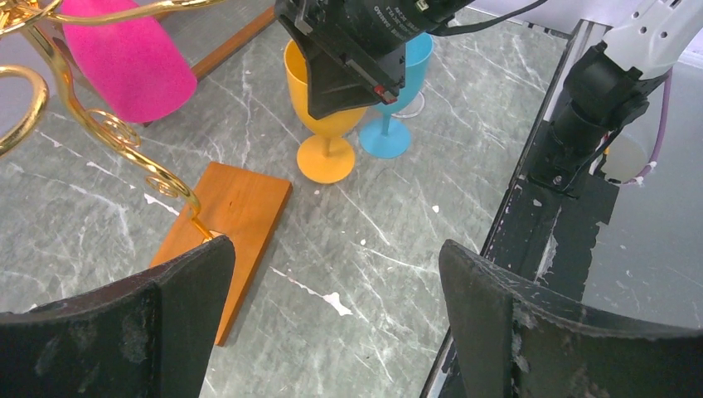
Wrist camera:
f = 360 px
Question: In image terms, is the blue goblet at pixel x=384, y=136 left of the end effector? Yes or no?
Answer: no

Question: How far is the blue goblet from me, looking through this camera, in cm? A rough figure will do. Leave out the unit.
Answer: 52

